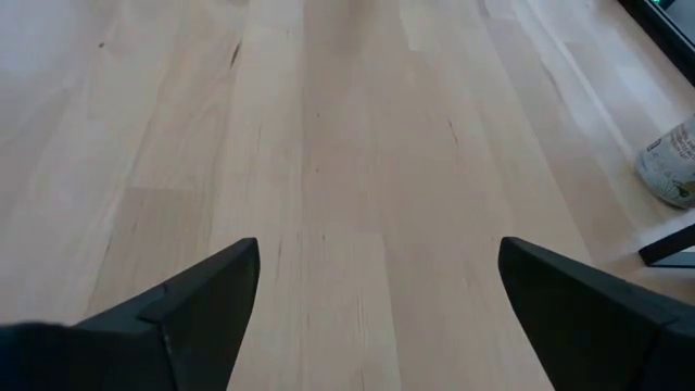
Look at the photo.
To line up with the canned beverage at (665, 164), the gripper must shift right.
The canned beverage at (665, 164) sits 0.26 m from the camera.
